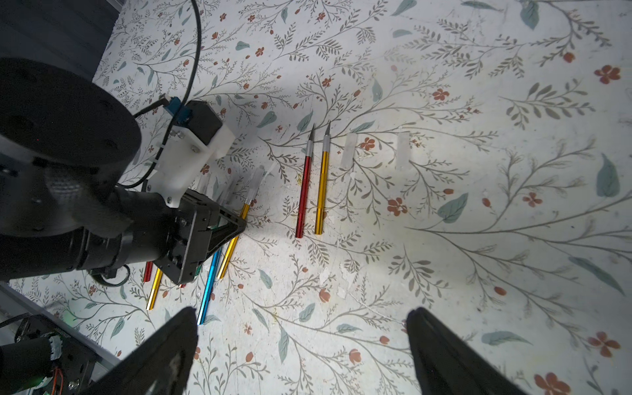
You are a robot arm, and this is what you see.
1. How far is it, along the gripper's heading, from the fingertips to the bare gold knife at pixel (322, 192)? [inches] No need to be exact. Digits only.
7
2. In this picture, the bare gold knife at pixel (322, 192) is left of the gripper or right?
right
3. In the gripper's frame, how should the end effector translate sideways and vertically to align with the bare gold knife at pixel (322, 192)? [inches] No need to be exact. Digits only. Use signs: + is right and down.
1, 1
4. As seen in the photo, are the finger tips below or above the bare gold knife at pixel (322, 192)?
below
